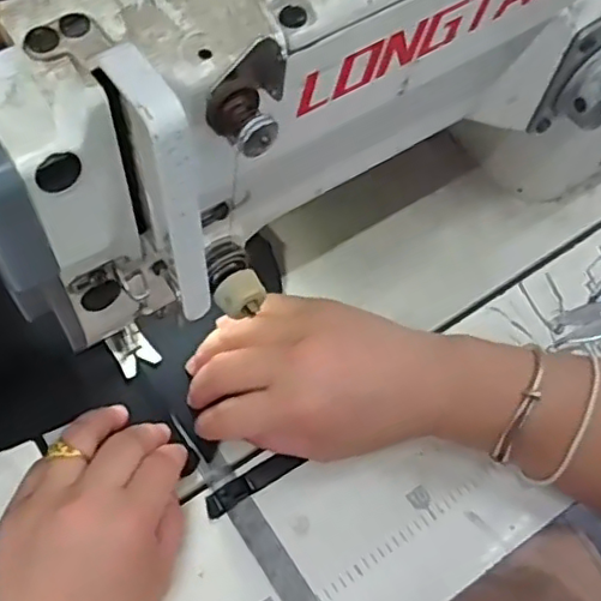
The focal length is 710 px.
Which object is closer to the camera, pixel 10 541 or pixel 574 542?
pixel 10 541

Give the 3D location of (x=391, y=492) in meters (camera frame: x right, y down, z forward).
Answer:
(0.049, 0.104, 0.382)

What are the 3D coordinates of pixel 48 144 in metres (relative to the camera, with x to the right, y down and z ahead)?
(-0.067, -0.041, 0.190)

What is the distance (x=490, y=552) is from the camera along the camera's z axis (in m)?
0.368

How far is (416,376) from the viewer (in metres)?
0.337

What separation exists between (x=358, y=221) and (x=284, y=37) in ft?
0.813

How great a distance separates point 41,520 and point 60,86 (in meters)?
0.190

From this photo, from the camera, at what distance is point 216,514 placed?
0.365 meters

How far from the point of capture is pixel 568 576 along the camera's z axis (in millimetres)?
527

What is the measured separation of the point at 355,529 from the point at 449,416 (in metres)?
0.083

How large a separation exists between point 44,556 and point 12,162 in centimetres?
18.2

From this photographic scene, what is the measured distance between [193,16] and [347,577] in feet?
0.894

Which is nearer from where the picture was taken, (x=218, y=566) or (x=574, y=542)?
(x=218, y=566)

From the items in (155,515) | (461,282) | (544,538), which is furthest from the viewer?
(544,538)

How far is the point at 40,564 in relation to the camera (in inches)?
11.43

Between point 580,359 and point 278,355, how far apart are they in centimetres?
15.0

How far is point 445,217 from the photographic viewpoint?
1.527ft

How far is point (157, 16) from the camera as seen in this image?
0.209 metres

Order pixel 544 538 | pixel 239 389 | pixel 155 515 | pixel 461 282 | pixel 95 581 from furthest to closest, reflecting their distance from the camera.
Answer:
1. pixel 544 538
2. pixel 461 282
3. pixel 239 389
4. pixel 155 515
5. pixel 95 581

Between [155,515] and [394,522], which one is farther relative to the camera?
[394,522]

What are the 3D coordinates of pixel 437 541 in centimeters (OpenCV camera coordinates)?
(7.1, 12.6, 37.1)

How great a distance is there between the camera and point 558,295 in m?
0.445

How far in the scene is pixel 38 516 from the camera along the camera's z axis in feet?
0.978
